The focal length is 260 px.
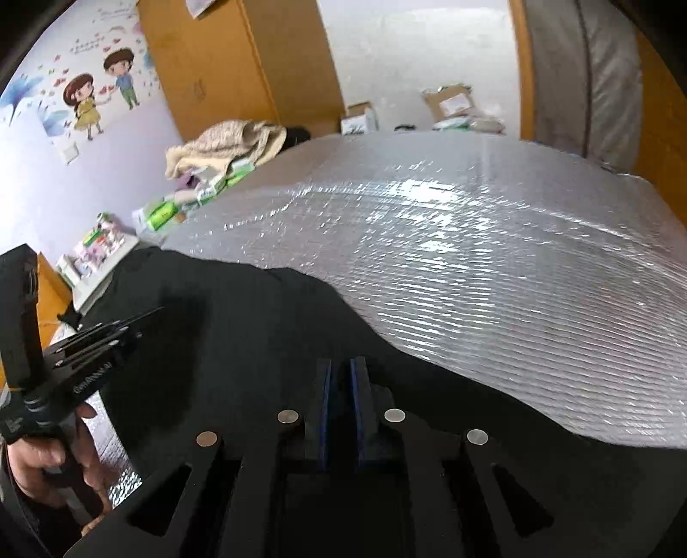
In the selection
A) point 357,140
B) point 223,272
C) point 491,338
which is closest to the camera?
point 491,338

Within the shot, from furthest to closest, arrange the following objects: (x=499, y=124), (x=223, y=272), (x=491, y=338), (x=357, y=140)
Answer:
(x=499, y=124) → (x=357, y=140) → (x=223, y=272) → (x=491, y=338)

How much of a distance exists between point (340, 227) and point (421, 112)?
123.9cm

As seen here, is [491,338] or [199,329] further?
[199,329]

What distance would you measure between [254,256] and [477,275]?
20.8 cm

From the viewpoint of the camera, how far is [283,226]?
28.7 cm

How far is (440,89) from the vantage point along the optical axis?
89.4 cm

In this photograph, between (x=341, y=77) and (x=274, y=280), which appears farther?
(x=341, y=77)

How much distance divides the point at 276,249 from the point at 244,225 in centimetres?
9.2

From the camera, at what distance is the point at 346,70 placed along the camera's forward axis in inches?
41.09

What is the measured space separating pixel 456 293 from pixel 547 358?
0.08 metres

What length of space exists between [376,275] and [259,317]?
94mm

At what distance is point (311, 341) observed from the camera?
143 mm

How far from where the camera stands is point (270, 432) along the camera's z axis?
6.5 cm

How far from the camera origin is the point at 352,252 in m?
0.23

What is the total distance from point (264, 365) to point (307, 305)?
0.04 m

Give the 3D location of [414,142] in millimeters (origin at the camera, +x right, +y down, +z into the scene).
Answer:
(130, -275, 408)

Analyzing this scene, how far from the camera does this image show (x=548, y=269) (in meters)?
0.17

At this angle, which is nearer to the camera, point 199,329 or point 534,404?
point 534,404

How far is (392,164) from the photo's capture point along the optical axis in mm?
346

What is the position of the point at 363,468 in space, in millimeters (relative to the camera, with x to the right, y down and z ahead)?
(5, 44, 57)

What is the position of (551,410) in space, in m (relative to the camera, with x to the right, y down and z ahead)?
(0.117, 0.065, 0.104)

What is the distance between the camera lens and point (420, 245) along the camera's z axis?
216 millimetres
